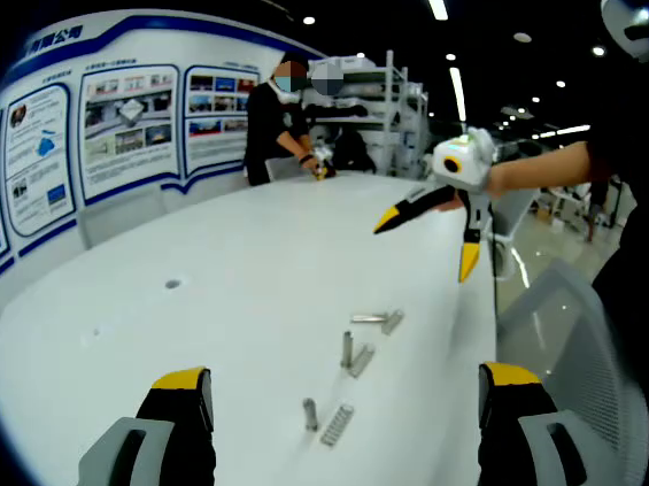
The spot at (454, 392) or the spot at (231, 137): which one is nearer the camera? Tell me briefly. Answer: The nearer one is the spot at (454, 392).
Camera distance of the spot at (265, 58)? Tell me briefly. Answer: It's about 2.21 m away.
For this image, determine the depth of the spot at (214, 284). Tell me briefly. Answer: I'd say 0.45 m.
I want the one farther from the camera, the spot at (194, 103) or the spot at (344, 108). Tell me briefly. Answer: The spot at (344, 108) is the more distant one.
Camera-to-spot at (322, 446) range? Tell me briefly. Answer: It's about 0.18 m away.
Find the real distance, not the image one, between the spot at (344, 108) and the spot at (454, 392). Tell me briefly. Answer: ~2.53 m
